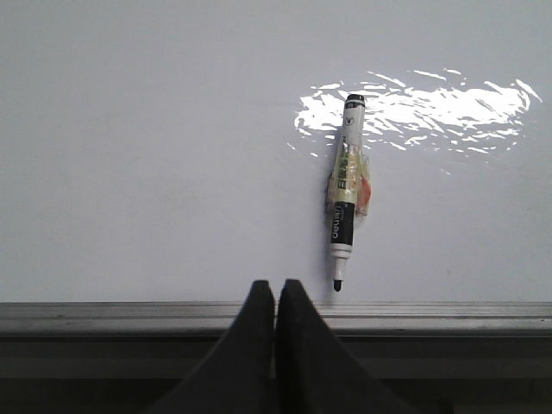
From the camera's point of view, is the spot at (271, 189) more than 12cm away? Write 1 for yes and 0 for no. 1
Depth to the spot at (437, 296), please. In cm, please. approx. 29.0cm
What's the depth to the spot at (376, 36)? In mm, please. approx. 353mm
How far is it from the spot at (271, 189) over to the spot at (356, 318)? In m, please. approx. 0.106m
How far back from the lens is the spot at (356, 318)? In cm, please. approx. 28.1cm
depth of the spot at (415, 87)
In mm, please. approx. 338mm
